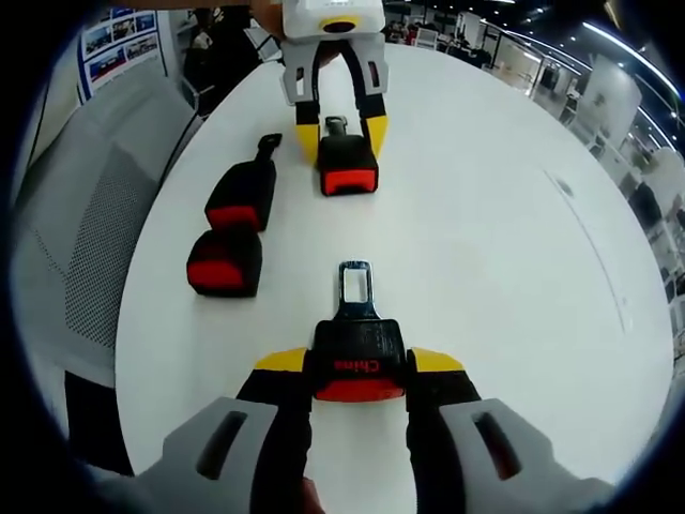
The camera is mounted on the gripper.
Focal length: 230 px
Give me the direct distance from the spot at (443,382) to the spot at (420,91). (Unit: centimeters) 54.1 cm
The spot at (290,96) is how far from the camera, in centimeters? 15.8 cm
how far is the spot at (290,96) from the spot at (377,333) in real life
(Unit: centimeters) 19.7 cm
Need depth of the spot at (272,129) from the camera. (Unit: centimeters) 27.9 cm
